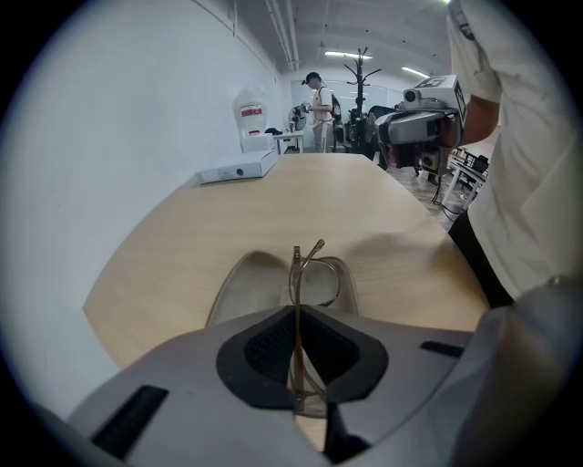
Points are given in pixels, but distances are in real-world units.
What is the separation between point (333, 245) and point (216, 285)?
212mm

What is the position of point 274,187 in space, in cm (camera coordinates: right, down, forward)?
(-6.2, -15.0, 42.7)

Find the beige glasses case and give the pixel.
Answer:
(242, 292)

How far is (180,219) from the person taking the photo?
357mm

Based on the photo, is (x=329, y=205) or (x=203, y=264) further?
(x=329, y=205)

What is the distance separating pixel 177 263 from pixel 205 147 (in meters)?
0.87

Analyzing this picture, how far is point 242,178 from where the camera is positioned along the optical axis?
0.51 m

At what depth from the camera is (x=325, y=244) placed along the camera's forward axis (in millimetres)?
240

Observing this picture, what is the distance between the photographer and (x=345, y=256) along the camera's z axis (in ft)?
0.71

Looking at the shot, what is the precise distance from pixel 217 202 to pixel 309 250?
340 mm

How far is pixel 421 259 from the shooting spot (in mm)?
189

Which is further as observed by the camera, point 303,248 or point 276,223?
point 276,223

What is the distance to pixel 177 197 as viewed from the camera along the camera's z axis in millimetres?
484

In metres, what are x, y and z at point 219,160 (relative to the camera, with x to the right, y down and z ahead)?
(-0.359, -0.351, 0.566)

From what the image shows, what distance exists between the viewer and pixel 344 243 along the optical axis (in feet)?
0.78

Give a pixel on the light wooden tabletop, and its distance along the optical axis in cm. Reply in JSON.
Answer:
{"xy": [300, 202], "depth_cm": 35.1}

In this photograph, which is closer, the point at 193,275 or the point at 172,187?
the point at 193,275

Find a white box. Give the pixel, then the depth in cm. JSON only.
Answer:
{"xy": [238, 167], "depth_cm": 47.0}

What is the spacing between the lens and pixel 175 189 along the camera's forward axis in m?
0.55

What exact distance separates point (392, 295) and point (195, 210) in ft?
1.74
